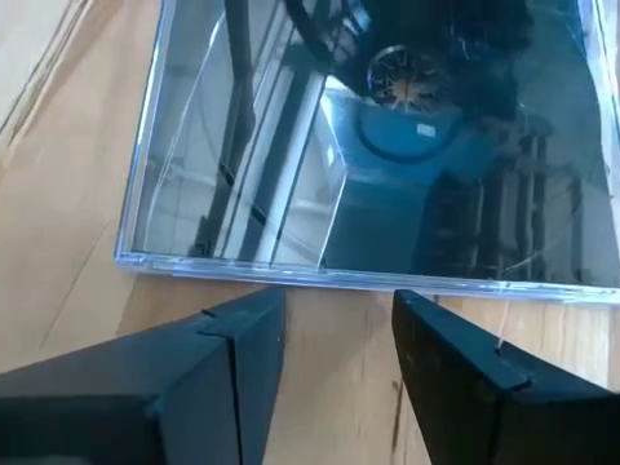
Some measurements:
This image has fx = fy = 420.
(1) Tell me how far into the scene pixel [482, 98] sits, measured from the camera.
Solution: Around 13.0 centimeters.
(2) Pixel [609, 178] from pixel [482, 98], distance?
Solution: Around 4.6 centimeters.
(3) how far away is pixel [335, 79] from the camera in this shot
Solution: Around 12.5 centimeters.
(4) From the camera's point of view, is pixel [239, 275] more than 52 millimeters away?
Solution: Yes.
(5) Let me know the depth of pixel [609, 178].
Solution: Around 12.9 centimeters.
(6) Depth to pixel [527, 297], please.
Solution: Around 11.5 centimeters.
